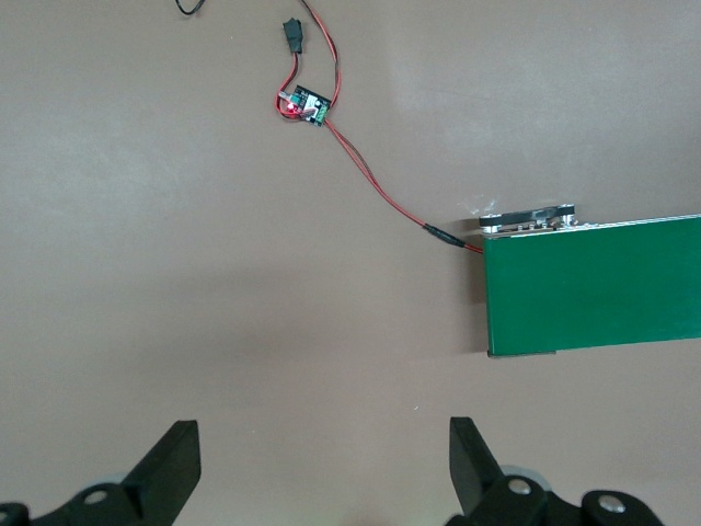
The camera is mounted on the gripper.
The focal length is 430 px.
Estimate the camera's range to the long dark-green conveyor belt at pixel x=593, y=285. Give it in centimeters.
The depth is 50.4 cm.
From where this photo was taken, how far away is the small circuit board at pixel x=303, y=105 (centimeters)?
That's 54.3 cm.
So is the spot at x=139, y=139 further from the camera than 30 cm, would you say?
Yes.
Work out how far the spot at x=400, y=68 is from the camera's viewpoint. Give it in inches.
Approximately 21.1 in.
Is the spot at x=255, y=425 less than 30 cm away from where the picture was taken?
No.
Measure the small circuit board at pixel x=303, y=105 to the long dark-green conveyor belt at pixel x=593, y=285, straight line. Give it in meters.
Around 0.420 m.
